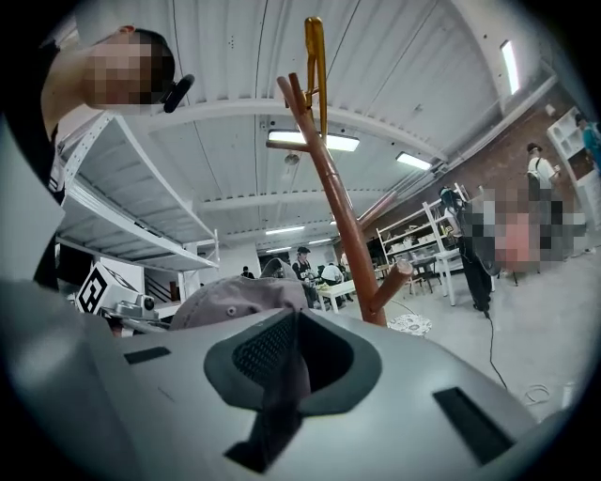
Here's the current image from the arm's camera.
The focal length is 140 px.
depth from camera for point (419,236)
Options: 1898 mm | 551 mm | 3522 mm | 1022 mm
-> 3522 mm
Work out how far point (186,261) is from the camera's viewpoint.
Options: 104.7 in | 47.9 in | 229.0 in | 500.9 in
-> 47.9 in
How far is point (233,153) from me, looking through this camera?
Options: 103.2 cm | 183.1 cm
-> 183.1 cm
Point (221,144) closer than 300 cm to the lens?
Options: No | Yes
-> Yes
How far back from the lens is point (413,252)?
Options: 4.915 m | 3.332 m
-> 3.332 m
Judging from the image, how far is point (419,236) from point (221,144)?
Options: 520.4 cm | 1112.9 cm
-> 520.4 cm
